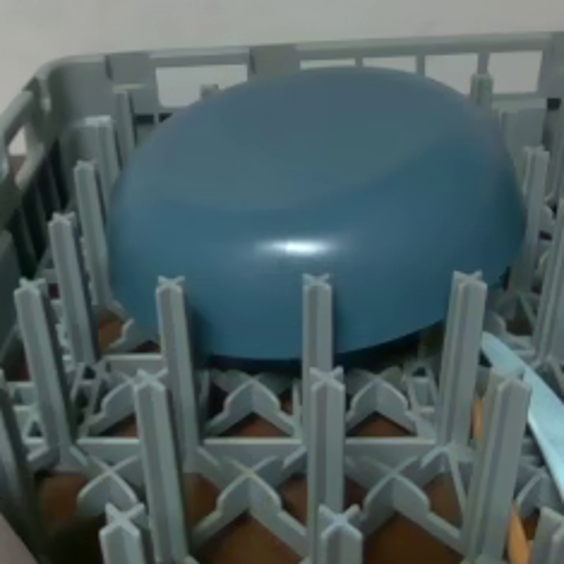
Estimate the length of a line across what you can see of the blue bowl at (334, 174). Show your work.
Physical span ≈ 17.4 cm
Edges: (108, 240), (517, 186)
Apparent span = √((517 − 108)² + (240 − 186)²) = 413 px
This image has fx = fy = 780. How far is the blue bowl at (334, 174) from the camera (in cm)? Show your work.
Depth = focal length × physical span / apparent span = 780 × 17.4 / 413 = 32.9 cm
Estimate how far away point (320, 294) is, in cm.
27.5
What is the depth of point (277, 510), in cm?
28.3
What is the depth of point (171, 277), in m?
0.315
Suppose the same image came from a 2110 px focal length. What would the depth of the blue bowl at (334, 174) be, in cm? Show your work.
Depth = focal length × physical span / apparent span = 2110 × 17.4 / 413 = 88.9 cm
